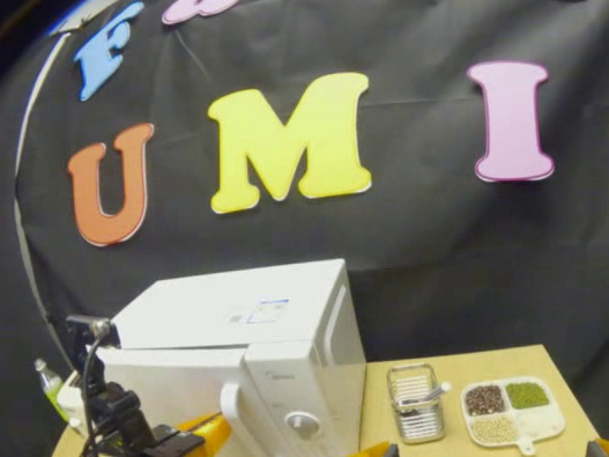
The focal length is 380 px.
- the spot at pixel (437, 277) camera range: 29 in
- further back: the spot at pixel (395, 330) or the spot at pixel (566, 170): the spot at pixel (395, 330)
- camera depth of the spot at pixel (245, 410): 16 in
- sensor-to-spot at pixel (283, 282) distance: 25 in
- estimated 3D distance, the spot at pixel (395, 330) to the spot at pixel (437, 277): 7 in
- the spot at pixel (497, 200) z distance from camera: 27 in
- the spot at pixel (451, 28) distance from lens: 26 in
